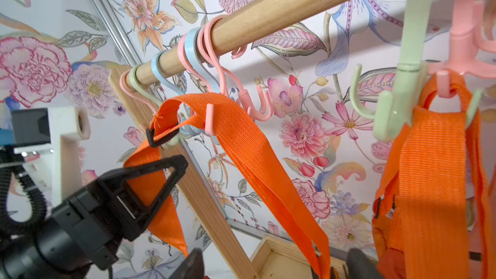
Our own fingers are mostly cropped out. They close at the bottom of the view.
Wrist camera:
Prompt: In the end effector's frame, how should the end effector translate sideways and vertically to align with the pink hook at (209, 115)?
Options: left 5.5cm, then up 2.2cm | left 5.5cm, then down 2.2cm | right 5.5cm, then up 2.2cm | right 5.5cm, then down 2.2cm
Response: left 5.5cm, then up 2.2cm

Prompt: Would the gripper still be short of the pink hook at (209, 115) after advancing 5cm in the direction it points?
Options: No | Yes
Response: Yes

